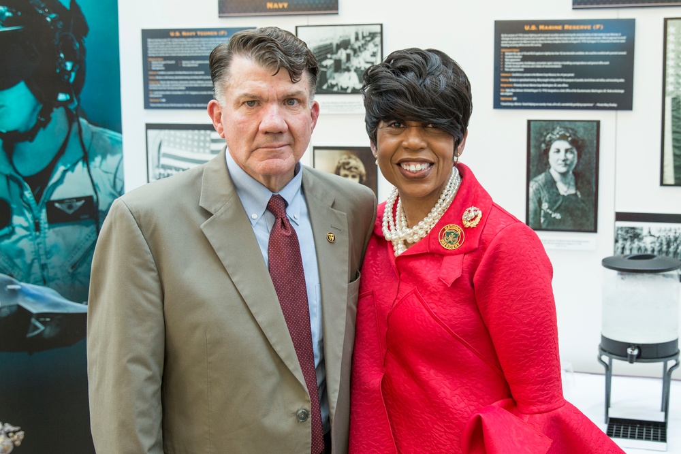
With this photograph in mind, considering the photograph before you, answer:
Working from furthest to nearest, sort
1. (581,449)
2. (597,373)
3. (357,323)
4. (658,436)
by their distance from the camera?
(597,373), (658,436), (357,323), (581,449)

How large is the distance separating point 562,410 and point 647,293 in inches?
68.8

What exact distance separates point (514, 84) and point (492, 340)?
2.11 metres

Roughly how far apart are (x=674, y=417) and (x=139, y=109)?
3.47 meters

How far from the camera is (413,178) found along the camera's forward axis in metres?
2.03

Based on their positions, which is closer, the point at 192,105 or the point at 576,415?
the point at 576,415

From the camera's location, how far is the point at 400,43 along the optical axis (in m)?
3.83

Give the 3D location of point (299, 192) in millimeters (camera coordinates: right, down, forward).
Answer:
(-139, -117, 2262)

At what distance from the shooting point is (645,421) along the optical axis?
10.6 feet

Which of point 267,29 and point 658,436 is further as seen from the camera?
point 658,436

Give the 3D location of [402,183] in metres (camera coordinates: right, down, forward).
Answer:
(0.19, -0.13, 2.08)

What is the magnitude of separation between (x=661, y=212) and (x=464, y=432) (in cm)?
228

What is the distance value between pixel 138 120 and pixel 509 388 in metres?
3.06

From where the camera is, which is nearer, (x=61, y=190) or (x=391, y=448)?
(x=391, y=448)

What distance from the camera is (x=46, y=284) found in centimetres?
342

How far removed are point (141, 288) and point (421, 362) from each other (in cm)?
84

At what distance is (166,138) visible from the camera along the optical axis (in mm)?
4156

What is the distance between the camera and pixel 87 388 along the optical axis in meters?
3.54

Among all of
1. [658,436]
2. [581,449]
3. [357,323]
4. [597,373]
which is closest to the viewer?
[581,449]

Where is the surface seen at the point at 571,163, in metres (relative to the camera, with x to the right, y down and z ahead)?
(1.26, -0.35, 3.66)

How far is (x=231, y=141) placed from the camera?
2.07m

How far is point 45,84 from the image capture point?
10.8ft

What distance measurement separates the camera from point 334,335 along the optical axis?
2088 mm
